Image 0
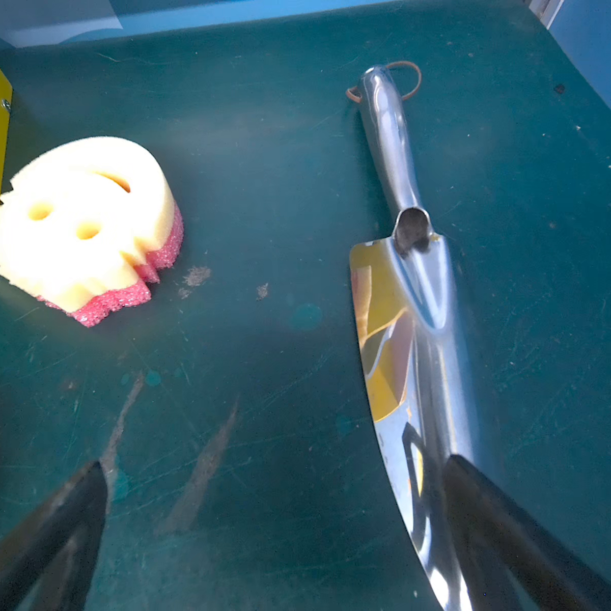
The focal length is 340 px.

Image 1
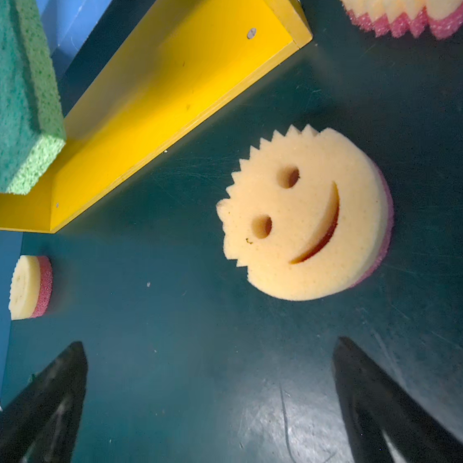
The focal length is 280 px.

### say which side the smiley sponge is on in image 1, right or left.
right

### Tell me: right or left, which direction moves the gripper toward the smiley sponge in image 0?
left

